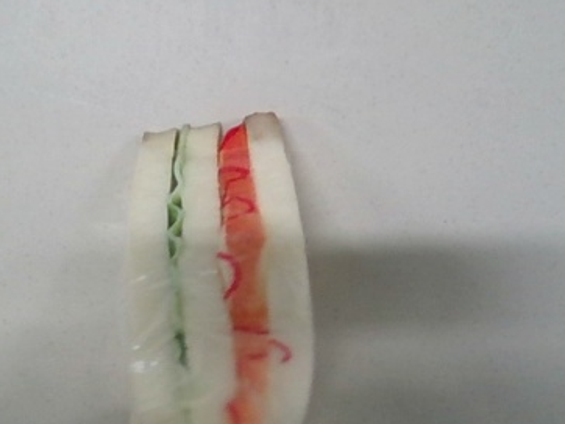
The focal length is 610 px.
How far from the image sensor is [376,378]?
0.721ft

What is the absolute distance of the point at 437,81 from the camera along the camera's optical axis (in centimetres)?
21.0

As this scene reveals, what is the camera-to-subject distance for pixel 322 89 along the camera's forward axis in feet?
0.68

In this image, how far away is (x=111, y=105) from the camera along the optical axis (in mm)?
207

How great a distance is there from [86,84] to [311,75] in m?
0.07

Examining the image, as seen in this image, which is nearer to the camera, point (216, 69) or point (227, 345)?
point (227, 345)

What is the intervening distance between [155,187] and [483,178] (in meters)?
0.11

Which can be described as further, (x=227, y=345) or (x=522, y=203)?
(x=522, y=203)

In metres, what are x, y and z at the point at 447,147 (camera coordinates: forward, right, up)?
(0.212, 0.056, 0.022)

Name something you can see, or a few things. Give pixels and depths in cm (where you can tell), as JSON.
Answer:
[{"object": "sandwich", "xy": [222, 325], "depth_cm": 14.9}, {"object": "tray", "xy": [542, 120]}]

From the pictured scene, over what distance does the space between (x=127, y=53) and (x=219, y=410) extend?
124 millimetres

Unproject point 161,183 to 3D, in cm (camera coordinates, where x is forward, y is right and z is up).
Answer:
(17.3, -3.5, 0.8)

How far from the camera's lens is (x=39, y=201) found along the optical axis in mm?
209

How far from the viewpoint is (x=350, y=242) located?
21.4 centimetres

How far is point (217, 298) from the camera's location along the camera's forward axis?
5.93 inches

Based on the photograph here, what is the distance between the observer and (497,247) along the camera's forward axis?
216 mm
